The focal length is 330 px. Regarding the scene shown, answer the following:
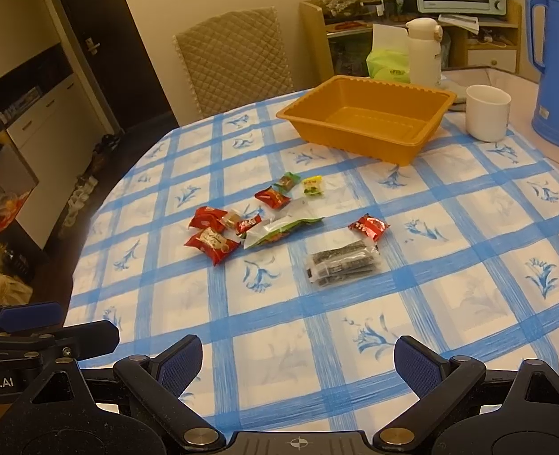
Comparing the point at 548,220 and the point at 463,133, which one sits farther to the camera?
the point at 463,133

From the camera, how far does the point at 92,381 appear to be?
0.076 m

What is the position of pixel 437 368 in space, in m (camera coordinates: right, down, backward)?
(0.048, 0.043, -0.088)

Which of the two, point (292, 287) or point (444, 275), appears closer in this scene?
point (444, 275)

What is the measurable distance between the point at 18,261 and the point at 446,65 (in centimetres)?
274.3

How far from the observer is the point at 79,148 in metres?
2.518

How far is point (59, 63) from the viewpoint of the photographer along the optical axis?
2.370 m

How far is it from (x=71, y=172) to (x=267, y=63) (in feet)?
6.586

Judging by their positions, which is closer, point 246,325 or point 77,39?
point 246,325

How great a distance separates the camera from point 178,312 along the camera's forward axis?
0.409 metres

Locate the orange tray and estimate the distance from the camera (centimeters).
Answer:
(368, 117), 63.4 centimeters

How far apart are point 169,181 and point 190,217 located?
149 millimetres

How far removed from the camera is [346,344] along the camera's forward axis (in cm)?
32.3

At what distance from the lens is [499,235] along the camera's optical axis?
0.362 m

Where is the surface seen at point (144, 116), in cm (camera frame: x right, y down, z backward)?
(-140.7, -117.4, -314.9)

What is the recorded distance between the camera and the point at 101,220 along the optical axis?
628 millimetres

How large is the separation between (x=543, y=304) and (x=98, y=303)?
0.610 metres

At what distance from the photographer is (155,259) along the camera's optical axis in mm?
493

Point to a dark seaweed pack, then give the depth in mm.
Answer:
[341,261], 372 mm
